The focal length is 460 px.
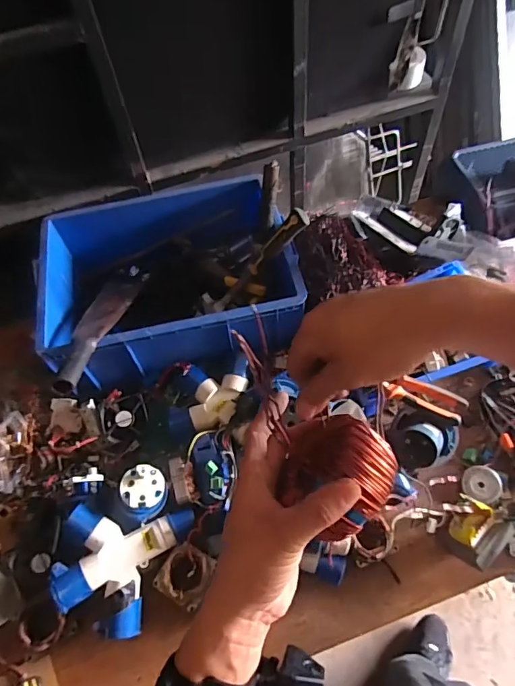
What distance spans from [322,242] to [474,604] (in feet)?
3.851

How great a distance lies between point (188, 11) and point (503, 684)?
1736mm

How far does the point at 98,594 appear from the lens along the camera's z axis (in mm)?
726

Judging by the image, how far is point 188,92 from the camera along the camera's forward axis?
934 mm

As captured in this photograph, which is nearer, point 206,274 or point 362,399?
point 362,399

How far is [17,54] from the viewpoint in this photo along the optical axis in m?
0.762

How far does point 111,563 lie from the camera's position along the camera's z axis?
0.708 meters

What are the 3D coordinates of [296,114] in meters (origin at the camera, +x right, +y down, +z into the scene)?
(0.086, -0.504, 1.027)

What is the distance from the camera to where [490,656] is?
1.268 metres

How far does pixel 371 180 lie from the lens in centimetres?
153.5

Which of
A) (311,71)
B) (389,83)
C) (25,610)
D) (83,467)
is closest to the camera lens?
(25,610)

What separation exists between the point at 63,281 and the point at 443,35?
38.52 inches

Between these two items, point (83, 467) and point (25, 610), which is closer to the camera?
point (25, 610)

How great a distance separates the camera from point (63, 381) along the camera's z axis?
681 mm

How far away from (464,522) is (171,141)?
91.1cm

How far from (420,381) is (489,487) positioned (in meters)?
0.215

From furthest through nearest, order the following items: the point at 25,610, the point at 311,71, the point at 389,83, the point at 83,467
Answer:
1. the point at 389,83
2. the point at 311,71
3. the point at 83,467
4. the point at 25,610

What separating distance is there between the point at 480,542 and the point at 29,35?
1.074 meters

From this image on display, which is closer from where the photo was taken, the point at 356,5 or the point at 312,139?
the point at 356,5

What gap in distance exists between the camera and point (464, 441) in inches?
34.18

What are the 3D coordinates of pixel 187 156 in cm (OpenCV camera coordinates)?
(-15.6, -41.3, 102.9)

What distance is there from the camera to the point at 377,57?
3.385 ft

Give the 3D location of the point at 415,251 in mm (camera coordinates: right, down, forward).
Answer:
(308, -179, 904)
